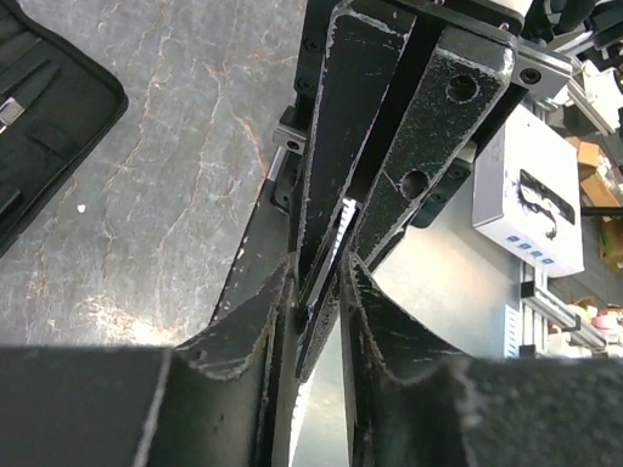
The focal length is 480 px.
Question: L/R offset to the scissors at (x=13, y=107) from the tips?
[A] 10.1 inches to the left [B] 10.1 inches to the right
Answer: A

Question: Along the approach axis only, how far from the fingertips to the scissors at (x=13, y=107)?
[A] 9.0 inches [B] 3.0 inches [C] 5.2 inches [D] 15.6 inches
Answer: A

